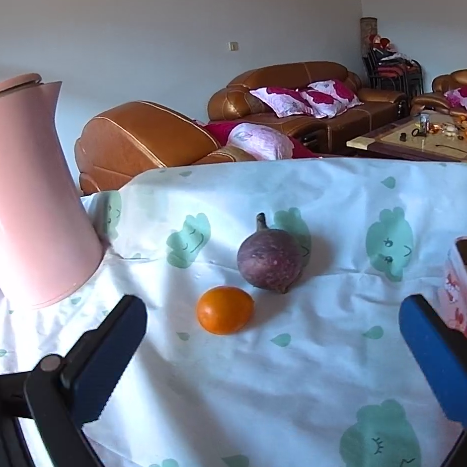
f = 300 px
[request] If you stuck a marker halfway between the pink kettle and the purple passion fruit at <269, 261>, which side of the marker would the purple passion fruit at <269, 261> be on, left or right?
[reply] Right.
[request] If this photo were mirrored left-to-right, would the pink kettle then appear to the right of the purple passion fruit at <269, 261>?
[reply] Yes.
